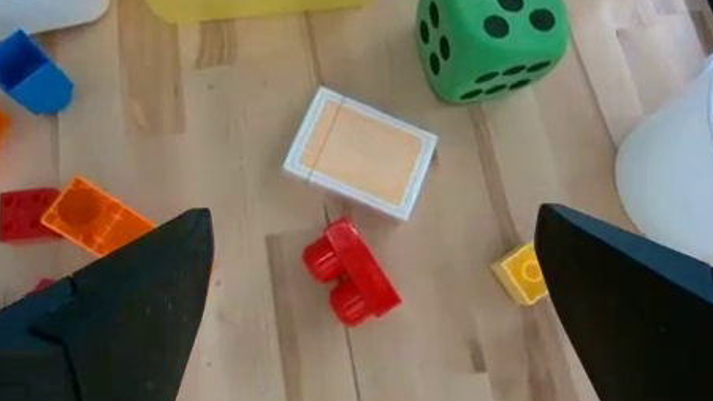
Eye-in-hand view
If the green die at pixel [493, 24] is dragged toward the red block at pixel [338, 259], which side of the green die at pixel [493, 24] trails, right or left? right
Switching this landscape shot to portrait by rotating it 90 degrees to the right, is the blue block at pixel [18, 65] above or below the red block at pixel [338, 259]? above
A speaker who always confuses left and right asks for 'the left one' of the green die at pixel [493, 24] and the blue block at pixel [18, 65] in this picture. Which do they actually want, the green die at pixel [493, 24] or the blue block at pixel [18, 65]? the green die
